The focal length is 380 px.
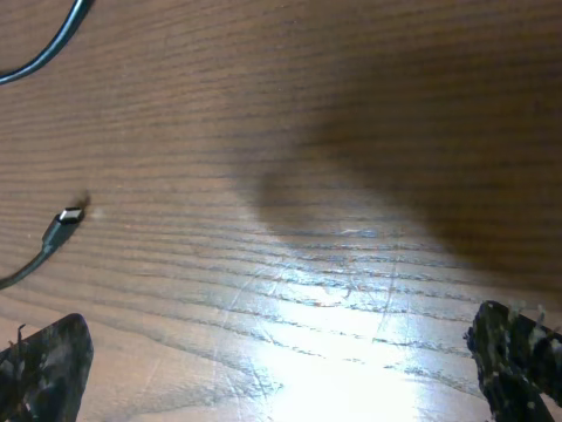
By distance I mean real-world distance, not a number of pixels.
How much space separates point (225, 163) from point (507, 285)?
0.341ft

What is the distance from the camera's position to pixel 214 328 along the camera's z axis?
6.21 inches

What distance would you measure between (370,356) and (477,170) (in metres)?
0.072

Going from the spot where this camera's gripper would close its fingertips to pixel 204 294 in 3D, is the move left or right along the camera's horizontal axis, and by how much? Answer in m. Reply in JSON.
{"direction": "left", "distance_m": 0.029}

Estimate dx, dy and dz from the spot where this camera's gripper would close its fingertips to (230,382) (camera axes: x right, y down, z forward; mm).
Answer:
(-19, 37, 63)

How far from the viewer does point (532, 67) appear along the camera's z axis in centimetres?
10.9

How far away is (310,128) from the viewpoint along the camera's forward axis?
133 millimetres

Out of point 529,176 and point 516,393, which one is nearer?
point 516,393

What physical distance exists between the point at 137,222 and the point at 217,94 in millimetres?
66

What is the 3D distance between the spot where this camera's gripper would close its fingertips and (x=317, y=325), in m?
0.050

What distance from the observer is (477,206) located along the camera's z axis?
11.8 centimetres

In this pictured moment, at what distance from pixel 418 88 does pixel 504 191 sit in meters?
0.041

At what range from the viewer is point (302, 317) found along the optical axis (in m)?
0.143

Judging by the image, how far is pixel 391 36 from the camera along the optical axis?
4.76 inches

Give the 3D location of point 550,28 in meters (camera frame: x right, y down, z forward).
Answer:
(0.075, -0.051, 0.106)

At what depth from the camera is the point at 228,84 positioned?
0.467 feet

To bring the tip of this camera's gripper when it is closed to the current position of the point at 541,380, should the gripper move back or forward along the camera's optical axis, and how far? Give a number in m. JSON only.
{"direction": "back", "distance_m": 0.023}

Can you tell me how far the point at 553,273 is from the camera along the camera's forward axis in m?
0.113

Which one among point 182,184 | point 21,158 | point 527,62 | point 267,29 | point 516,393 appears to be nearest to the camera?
point 516,393

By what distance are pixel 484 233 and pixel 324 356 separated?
0.230 feet

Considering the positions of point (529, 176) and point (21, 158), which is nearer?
point (529, 176)

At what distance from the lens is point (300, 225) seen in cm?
13.9

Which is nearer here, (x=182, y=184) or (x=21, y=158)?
(x=182, y=184)

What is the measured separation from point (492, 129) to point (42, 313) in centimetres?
21.9

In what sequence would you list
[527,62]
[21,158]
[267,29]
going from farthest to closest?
[21,158] → [267,29] → [527,62]

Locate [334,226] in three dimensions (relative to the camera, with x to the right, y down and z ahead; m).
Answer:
(0.019, 0.006, 0.135)

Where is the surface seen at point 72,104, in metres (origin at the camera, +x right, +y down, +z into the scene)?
(-0.096, -0.049, 0.171)
